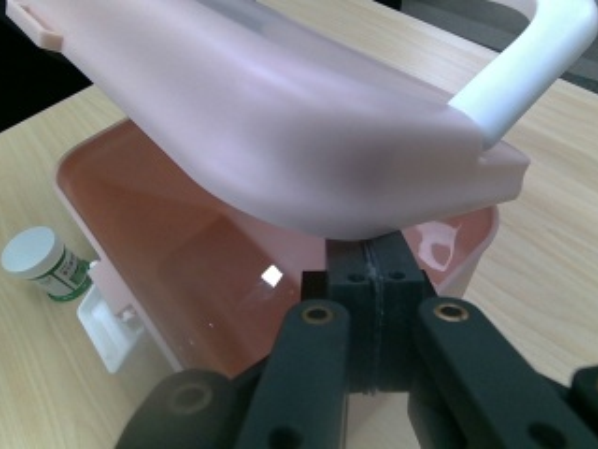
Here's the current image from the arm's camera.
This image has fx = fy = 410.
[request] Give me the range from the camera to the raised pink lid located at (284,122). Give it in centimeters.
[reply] 7.5 cm from the camera.
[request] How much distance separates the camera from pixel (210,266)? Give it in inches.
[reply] Maybe 13.4 in.
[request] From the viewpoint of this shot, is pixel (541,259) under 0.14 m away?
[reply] No
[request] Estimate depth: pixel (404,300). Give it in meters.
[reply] Looks like 0.079 m.
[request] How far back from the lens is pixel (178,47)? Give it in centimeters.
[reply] Pixel (178,47) sits about 9.1 cm away.
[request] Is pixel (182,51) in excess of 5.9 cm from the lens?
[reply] Yes
